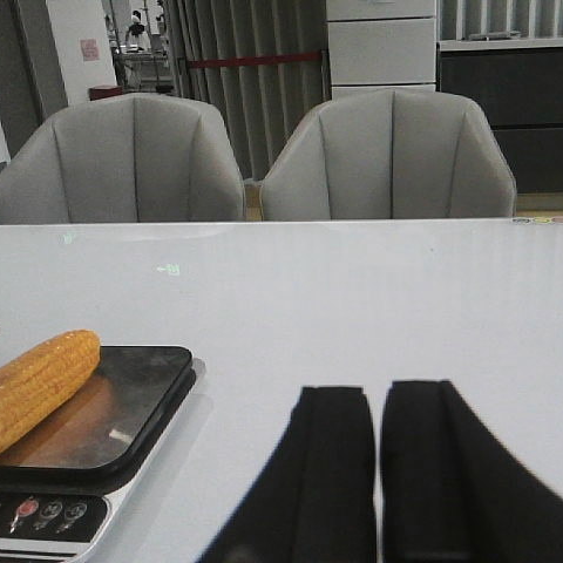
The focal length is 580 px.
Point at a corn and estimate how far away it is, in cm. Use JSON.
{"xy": [39, 385], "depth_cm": 37.5}
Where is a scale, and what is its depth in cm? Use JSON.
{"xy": [110, 424], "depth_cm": 37.9}
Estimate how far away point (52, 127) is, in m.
1.161
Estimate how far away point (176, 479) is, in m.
0.380
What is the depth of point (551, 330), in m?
0.552
